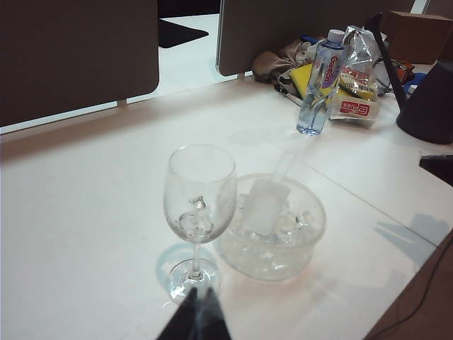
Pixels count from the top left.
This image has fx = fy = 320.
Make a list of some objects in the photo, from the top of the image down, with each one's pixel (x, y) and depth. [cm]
- black mat: [170, 34]; 130.4 cm
- cardboard box: [412, 38]; 126.2 cm
- clear water bottle: [330, 56]; 66.5 cm
- beige cloth: [269, 66]; 95.5 cm
- yellow sponge: [300, 76]; 89.9 cm
- plastic snack bag: [354, 100]; 80.9 cm
- black kettle: [427, 115]; 79.4 cm
- clear wine glass: [200, 189]; 29.3 cm
- translucent plastic scoop: [266, 200]; 49.7 cm
- ice cube: [199, 202]; 30.1 cm
- ice cube: [189, 222]; 31.4 cm
- ice cube: [206, 224]; 31.7 cm
- clear bowl: [282, 254]; 45.4 cm

